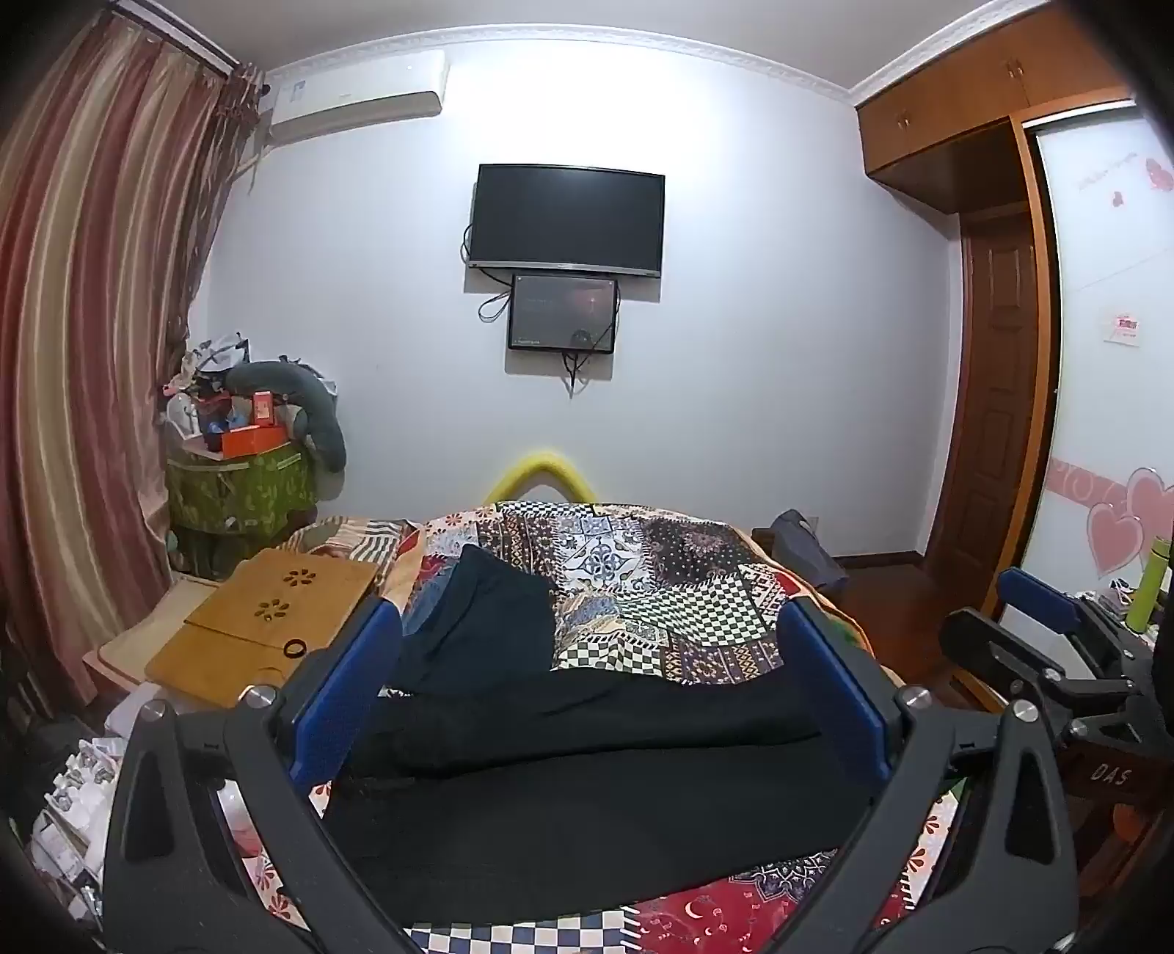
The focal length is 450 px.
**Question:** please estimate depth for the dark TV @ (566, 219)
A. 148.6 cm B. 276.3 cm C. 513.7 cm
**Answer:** A.

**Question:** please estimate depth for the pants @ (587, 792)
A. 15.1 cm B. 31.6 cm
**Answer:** B.

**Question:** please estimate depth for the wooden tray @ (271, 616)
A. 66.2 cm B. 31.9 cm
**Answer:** A.

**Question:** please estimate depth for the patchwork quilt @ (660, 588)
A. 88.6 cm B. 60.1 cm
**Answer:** A.

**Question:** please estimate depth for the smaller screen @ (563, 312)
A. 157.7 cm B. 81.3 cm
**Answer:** A.

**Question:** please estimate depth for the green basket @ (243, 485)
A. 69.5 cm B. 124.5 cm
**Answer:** B.

